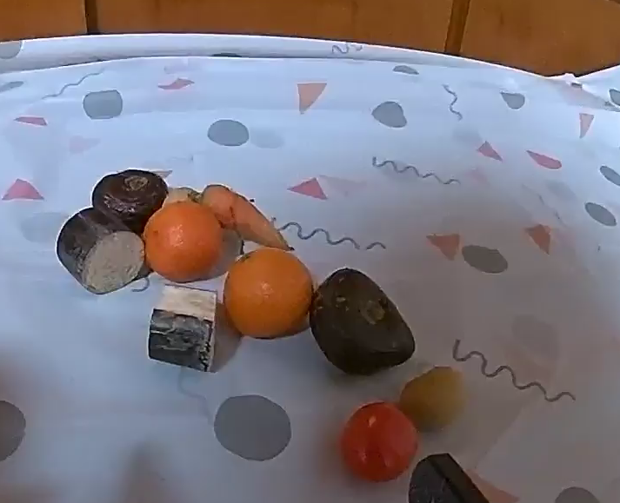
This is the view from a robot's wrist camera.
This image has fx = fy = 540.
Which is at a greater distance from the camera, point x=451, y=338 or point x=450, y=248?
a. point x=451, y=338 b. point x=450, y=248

b

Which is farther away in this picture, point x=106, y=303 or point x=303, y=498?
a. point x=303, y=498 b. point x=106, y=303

b

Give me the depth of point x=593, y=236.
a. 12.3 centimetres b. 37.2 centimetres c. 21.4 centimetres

b

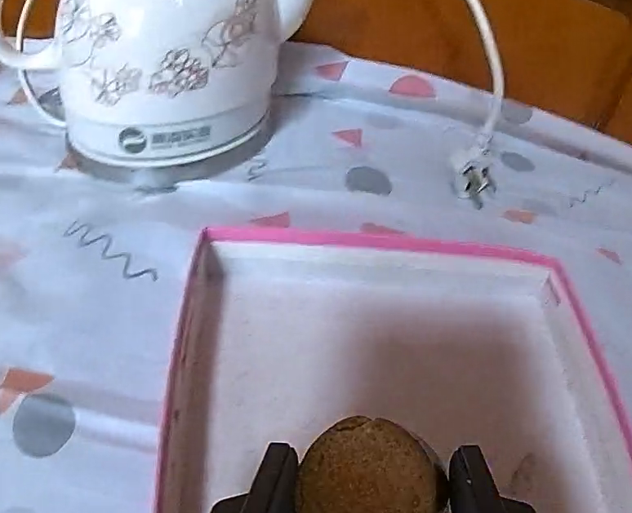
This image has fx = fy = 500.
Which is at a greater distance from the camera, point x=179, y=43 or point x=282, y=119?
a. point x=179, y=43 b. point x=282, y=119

b

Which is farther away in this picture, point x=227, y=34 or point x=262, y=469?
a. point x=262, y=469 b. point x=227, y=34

b

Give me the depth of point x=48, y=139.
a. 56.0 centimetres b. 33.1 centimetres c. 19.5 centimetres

b

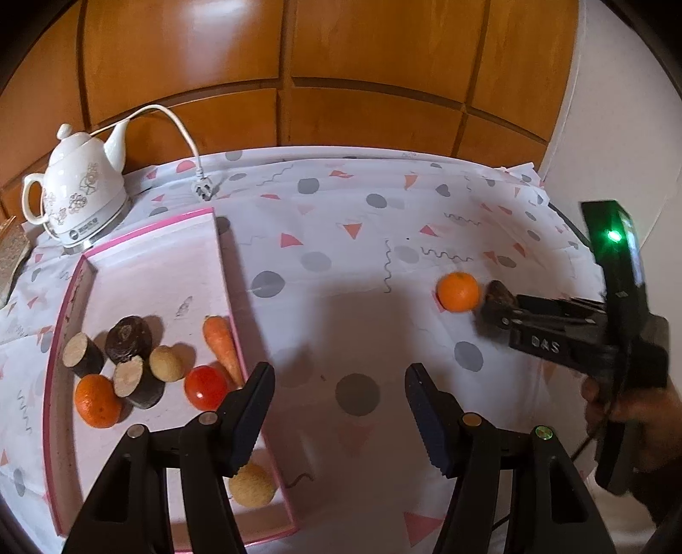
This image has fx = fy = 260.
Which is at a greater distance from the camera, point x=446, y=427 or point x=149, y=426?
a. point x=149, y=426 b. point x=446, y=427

a

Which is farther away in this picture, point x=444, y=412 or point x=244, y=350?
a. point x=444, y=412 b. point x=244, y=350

b

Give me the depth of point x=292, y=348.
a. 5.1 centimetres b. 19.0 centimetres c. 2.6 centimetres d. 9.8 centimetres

b

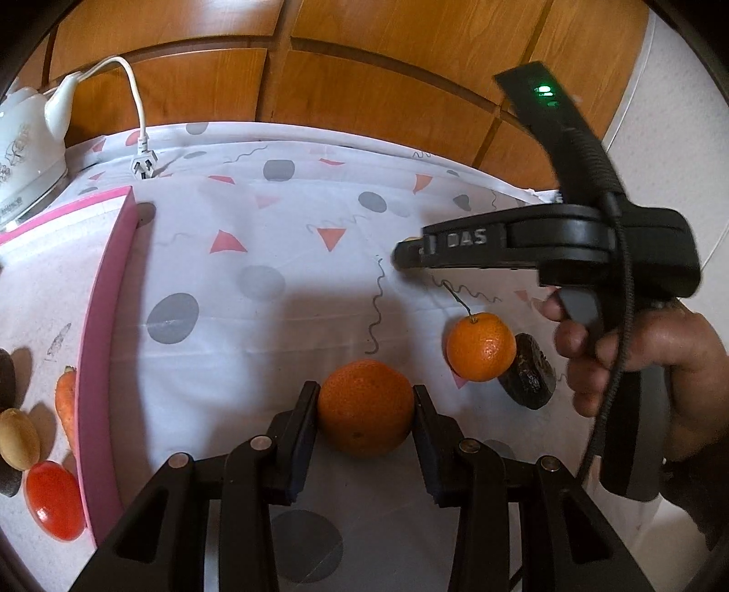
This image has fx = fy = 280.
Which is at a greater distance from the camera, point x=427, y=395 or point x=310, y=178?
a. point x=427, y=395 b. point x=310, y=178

b

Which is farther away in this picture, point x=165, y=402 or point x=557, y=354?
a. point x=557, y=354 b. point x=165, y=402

a

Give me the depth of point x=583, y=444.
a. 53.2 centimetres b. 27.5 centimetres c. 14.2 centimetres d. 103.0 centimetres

c

